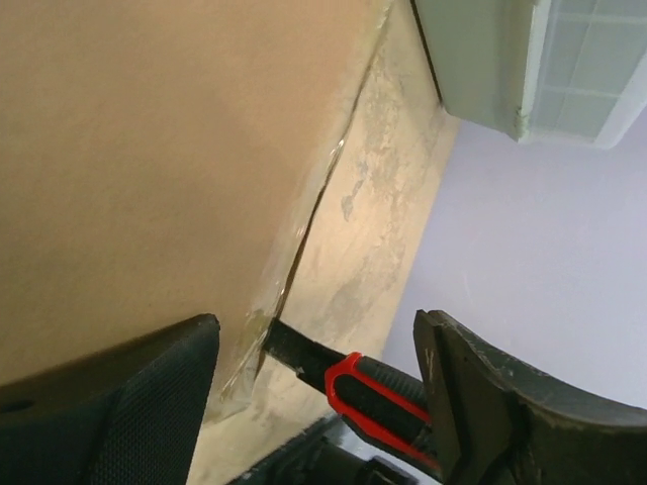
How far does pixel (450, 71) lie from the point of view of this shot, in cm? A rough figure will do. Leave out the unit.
45
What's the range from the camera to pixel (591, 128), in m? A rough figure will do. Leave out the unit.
0.45
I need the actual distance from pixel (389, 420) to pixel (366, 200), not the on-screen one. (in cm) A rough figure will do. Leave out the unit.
28
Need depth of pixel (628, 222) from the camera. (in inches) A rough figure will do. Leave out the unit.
25
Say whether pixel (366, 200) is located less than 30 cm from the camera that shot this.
no
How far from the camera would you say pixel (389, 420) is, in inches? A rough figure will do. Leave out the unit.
7
